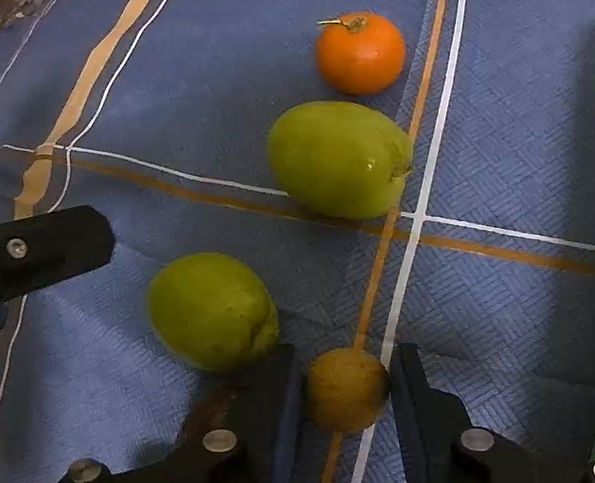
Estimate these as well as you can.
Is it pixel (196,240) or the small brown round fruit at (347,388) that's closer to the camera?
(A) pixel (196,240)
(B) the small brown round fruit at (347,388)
(B)
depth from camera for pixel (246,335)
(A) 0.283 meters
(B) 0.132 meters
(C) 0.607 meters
(B)
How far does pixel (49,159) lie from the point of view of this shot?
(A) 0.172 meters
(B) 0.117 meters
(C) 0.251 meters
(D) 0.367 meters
(C)
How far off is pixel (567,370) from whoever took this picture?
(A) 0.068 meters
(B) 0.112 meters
(B)
